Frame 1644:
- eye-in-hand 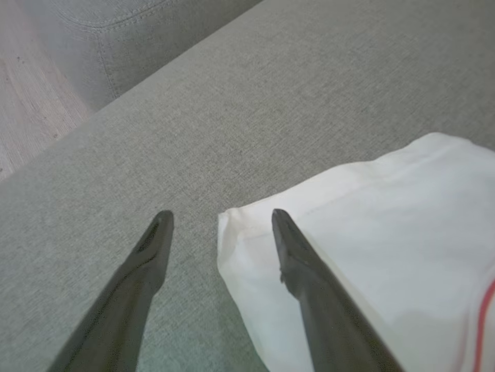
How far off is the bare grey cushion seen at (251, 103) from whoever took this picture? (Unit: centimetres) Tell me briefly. About 16.3 cm.
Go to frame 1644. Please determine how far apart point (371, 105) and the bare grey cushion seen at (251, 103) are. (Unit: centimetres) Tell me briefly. Around 7.0 cm.
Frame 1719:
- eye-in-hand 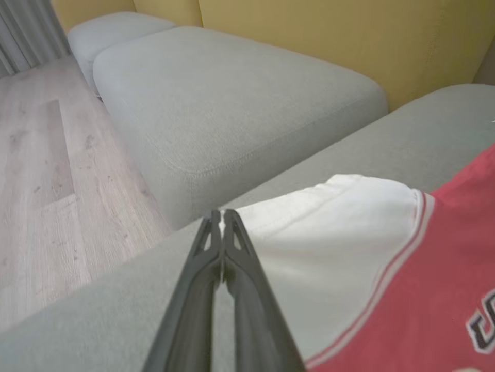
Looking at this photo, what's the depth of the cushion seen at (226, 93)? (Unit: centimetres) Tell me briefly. That's 56.9 cm.
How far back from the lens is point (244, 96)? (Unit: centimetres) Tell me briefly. Maybe 55.7 cm.
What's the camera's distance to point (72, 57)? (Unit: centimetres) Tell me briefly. 244.7 cm, roughly.
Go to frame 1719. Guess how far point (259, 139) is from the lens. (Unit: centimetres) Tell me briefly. It's 47.6 cm away.
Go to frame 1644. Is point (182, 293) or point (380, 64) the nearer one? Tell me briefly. That's point (182, 293).
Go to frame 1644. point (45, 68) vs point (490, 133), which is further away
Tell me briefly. It would be point (45, 68).
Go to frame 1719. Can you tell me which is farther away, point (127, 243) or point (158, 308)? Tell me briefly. Point (127, 243) is deeper.
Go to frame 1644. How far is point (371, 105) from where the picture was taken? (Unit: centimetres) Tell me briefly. Maybe 15.6 cm.
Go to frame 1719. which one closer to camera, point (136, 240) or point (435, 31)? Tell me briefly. The nearer one is point (435, 31).
